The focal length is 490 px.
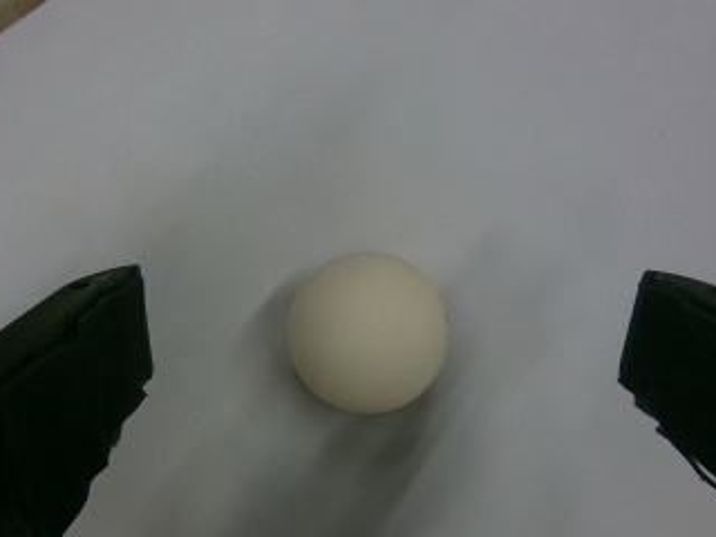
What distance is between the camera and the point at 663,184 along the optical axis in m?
0.17

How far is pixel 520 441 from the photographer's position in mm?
138

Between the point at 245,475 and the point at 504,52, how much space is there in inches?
6.83

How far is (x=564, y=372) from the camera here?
5.76 inches

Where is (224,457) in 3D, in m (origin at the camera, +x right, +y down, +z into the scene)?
(-0.036, 0.051, 0.128)

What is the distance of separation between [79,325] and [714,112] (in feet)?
0.73

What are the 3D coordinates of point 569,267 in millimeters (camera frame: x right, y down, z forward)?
(68, 0, 159)

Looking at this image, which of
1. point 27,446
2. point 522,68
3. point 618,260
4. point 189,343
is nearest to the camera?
point 27,446

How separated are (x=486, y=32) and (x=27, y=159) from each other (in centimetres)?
17.1

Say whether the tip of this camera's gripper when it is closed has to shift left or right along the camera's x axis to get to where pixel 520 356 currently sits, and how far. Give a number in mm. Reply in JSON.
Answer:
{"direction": "right", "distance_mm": 43}

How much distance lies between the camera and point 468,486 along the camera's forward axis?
132 mm

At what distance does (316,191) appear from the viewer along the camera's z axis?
15.9cm

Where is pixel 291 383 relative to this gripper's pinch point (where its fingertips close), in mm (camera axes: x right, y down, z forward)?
(-24, 25, 23)

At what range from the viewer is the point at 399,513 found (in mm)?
128

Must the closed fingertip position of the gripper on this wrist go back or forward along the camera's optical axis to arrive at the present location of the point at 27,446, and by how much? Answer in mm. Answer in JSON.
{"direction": "back", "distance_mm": 55}

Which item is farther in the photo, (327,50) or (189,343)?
(327,50)

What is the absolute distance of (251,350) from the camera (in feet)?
0.46

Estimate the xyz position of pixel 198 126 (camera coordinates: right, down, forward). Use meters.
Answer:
(-0.054, -0.048, 0.163)

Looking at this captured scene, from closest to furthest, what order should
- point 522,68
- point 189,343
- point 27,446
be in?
point 27,446
point 189,343
point 522,68

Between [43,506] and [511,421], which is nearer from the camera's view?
[43,506]

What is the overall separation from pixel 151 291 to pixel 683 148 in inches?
7.52

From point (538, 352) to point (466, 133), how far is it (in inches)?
3.11

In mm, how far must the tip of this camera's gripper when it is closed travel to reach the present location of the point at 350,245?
43

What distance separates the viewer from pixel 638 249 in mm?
164

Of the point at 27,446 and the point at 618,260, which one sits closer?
the point at 27,446

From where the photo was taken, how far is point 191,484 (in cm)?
12.5

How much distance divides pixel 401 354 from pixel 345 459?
0.04 m
